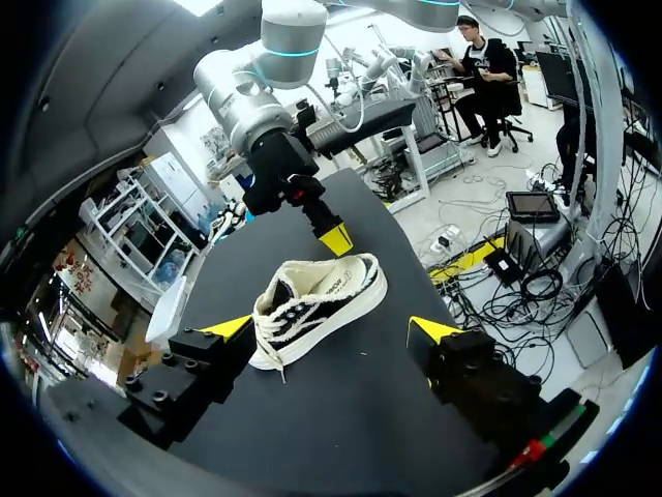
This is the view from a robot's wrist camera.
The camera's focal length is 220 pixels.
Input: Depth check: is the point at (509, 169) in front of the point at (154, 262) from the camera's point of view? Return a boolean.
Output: True
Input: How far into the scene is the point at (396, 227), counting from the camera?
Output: Maybe 0.40 m.
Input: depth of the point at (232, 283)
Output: I'd estimate 0.55 m.
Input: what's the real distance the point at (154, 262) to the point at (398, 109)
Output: ~3.38 m
